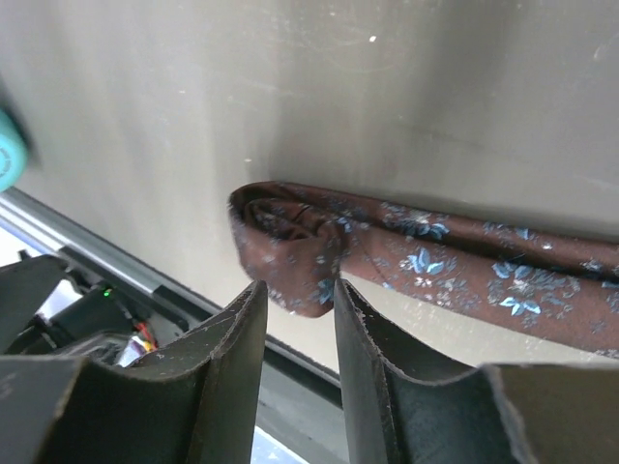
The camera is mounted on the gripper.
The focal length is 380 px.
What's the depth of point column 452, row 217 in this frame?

153 mm

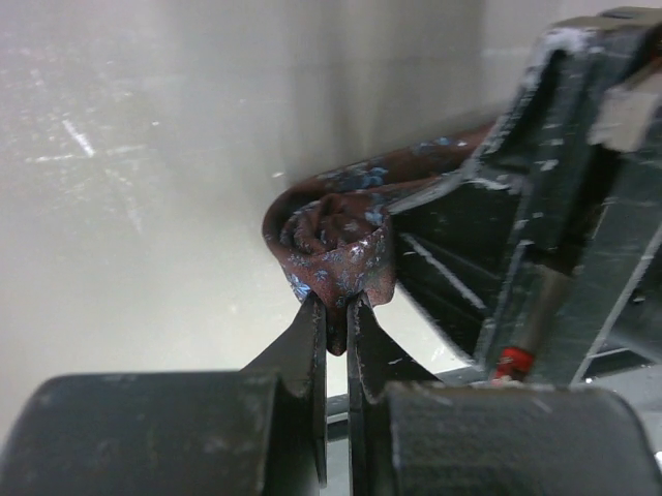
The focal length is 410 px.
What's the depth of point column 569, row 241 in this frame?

95 mm

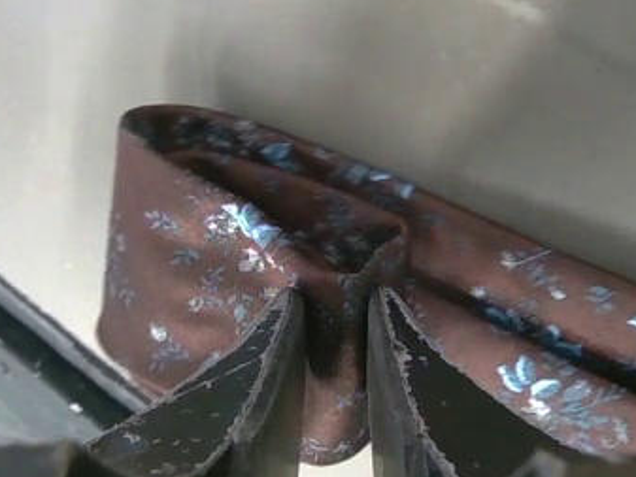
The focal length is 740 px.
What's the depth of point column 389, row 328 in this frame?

118 mm

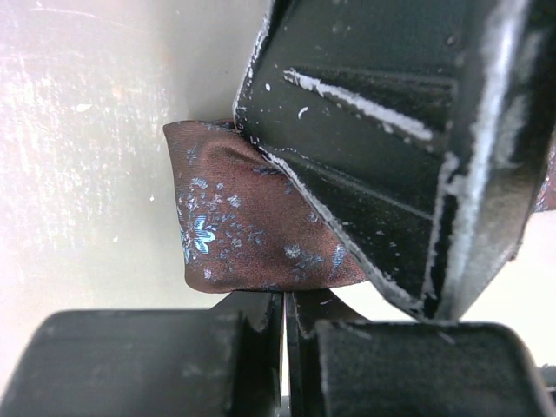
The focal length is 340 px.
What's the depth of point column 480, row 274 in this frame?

42 mm

